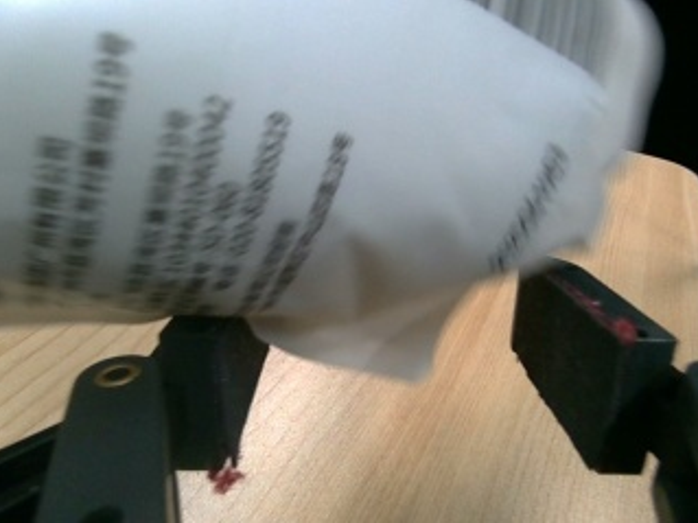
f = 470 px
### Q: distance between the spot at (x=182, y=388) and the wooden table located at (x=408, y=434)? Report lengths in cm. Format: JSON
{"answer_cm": 11}

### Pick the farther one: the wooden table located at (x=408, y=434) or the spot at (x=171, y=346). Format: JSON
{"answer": "wooden table located at (x=408, y=434)"}

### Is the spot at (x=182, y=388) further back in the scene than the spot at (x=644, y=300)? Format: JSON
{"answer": false}

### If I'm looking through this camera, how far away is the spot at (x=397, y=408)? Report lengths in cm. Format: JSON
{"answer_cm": 17}

